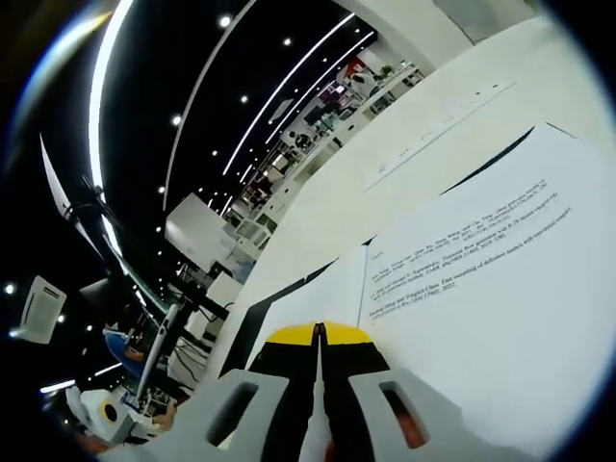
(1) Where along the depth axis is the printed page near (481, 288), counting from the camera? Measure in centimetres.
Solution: Its depth is about 6.8cm.
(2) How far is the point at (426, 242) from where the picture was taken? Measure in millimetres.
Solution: Roughly 119mm from the viewpoint.
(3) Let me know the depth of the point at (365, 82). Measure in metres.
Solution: I'd say 3.166m.
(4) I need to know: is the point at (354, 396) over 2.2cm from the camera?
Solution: yes
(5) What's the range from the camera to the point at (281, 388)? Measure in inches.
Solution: Roughly 2.0in.
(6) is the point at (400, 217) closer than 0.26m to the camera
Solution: yes
